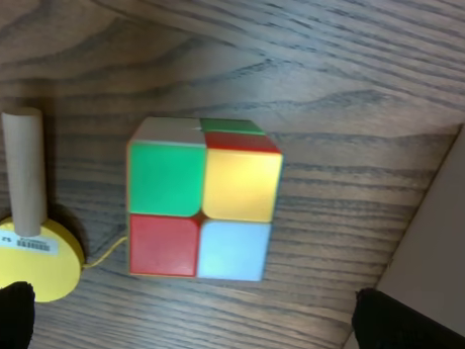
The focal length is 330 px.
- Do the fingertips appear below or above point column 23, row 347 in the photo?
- Above.
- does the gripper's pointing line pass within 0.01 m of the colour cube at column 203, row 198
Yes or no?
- No.
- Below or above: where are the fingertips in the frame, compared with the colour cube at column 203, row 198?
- Below.
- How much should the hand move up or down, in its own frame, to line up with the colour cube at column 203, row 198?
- 0.020 m up.
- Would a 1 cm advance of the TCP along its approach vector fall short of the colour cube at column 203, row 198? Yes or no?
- Yes.
